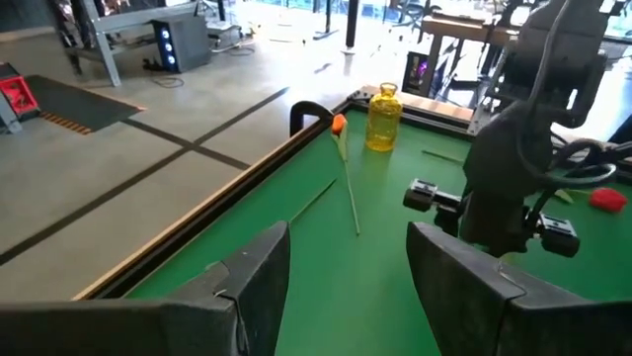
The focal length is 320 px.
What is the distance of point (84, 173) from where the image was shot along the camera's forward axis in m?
1.93

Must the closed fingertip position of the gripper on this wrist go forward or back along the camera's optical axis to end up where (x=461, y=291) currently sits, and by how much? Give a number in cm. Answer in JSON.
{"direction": "back", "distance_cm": 3.7}

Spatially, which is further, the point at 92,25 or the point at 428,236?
the point at 92,25

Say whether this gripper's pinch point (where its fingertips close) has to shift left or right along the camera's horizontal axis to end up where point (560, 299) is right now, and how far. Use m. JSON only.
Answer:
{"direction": "right", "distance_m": 0.034}

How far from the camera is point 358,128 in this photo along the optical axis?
2.402ft

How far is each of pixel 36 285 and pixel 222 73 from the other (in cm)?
253.6

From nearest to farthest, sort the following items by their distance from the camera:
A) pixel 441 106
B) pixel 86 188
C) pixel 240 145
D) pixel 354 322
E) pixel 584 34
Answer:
pixel 584 34 → pixel 354 322 → pixel 441 106 → pixel 86 188 → pixel 240 145

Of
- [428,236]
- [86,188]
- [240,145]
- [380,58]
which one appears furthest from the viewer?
[380,58]

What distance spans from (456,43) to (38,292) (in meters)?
3.23

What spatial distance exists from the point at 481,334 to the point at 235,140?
2.32m

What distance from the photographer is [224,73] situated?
3.33 m

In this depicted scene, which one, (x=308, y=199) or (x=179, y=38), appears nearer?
(x=308, y=199)

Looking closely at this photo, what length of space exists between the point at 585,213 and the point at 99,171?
7.537 feet

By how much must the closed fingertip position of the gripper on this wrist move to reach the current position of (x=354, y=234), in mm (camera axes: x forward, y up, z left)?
(361, -60, -41)

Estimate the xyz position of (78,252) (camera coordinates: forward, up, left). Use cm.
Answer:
(146.7, -33.1, 111.6)

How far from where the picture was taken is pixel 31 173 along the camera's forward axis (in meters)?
1.91

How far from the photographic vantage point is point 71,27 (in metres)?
3.01

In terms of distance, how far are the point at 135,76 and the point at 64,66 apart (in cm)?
86.7

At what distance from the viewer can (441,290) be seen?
0.08m

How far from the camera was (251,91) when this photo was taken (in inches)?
118.21

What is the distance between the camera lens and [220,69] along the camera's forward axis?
3.43 metres

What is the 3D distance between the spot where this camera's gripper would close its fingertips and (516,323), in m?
0.06

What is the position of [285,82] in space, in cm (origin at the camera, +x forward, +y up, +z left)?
(318.8, 98.2, 33.3)

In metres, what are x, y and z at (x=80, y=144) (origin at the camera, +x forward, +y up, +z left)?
(2.175, 0.249, 1.641)

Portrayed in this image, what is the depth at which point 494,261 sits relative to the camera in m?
0.07

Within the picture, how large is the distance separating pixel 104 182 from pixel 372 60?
3.08 metres
